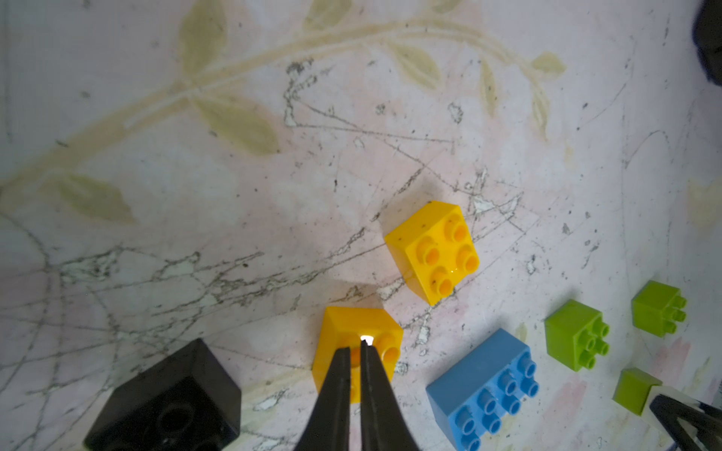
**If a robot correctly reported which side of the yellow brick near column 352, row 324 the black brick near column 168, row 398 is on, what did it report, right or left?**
left

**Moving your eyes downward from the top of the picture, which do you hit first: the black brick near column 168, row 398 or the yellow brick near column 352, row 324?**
the yellow brick

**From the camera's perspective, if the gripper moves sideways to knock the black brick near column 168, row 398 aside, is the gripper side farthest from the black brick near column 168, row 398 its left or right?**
right

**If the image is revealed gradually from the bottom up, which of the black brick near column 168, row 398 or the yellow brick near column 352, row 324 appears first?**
the black brick

